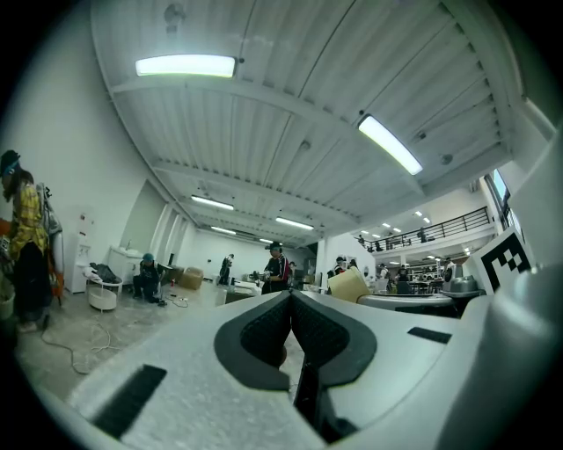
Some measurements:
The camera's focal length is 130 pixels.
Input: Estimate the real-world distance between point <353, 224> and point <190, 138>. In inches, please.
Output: Roughly 172.2 in.
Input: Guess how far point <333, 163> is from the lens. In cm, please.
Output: 200.1 cm or so.
